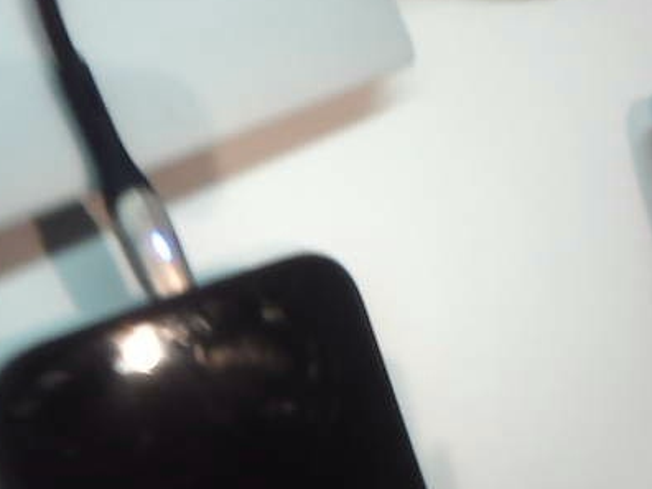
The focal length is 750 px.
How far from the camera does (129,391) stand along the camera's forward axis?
127mm

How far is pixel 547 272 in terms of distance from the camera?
22.2cm

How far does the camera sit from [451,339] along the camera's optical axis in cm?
19.6

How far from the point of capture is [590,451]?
0.217 meters

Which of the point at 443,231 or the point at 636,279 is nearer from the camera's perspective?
the point at 443,231

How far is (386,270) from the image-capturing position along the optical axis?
0.187m

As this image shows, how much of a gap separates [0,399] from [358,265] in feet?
0.300

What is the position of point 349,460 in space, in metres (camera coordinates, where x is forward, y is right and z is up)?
(0.153, 0.005, -0.045)

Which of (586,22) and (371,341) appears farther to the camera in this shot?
(586,22)

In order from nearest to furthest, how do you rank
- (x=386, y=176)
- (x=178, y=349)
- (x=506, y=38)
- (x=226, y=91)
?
1. (x=178, y=349)
2. (x=226, y=91)
3. (x=386, y=176)
4. (x=506, y=38)

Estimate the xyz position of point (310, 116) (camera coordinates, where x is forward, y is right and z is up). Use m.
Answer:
(0.183, -0.004, 0.031)

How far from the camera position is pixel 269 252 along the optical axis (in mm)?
169

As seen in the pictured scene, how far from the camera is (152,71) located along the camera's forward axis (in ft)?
0.481

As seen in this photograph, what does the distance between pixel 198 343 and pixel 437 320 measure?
0.257 ft

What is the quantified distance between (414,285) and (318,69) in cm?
5.9

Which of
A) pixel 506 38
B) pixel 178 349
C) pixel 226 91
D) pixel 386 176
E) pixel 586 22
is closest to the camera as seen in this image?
pixel 178 349

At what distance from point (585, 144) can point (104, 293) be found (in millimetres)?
166

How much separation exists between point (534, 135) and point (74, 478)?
0.167m

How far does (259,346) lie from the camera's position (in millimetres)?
143

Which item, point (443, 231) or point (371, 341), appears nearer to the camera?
point (371, 341)

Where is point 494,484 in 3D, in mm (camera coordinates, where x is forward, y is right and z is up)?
(195, 44, -63)

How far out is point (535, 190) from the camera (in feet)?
0.740

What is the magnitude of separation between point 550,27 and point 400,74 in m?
0.070
